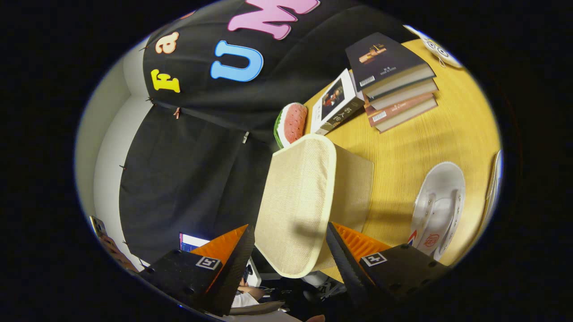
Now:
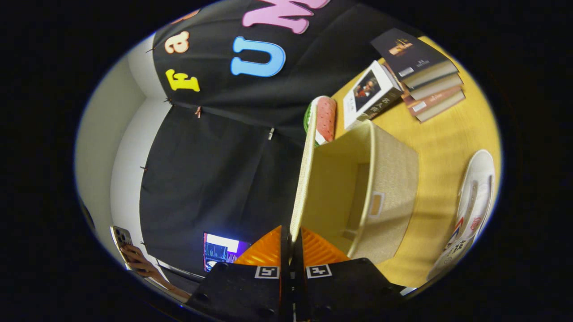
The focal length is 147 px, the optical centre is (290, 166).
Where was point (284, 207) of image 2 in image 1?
[255, 209]
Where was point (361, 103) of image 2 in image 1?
[326, 111]
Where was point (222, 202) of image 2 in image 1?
[196, 204]
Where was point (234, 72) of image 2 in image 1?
[214, 76]
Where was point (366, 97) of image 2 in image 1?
[331, 106]
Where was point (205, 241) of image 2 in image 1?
[181, 241]
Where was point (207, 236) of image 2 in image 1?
[182, 236]
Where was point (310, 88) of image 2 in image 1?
[284, 94]
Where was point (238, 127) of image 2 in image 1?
[214, 130]
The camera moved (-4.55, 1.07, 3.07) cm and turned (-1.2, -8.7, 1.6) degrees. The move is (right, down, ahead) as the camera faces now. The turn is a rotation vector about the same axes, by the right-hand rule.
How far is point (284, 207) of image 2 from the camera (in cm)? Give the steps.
Same point in image 1: (255, 209)
Lens distortion: too large to triangulate
Depth ≈ 110.0 cm
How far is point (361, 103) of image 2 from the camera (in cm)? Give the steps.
Same point in image 1: (326, 111)
Lens distortion: too large to triangulate
Depth ≈ 37.9 cm
